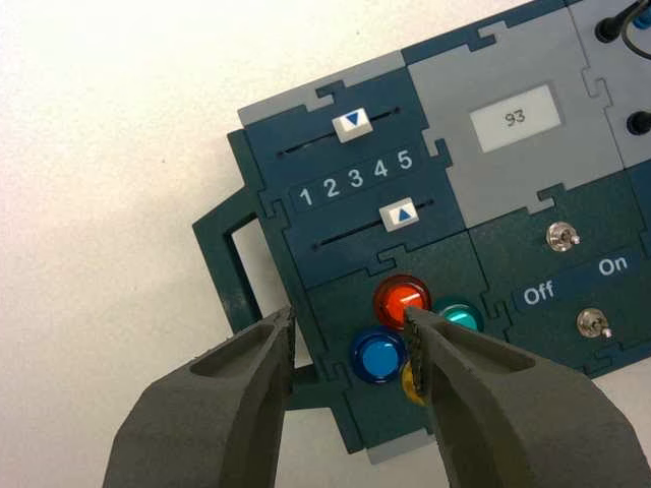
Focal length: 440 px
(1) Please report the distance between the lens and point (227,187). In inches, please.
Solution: That's 13.0 inches.
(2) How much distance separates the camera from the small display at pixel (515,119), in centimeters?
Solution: Roughly 24.9 centimeters.
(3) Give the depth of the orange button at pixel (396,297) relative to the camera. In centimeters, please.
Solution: Somewhere near 23.9 centimeters.
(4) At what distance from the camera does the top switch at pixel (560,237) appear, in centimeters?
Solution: Roughly 24.9 centimeters.
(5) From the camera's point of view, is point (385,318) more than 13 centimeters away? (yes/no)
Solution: Yes.
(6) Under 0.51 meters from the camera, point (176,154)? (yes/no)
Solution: Yes.
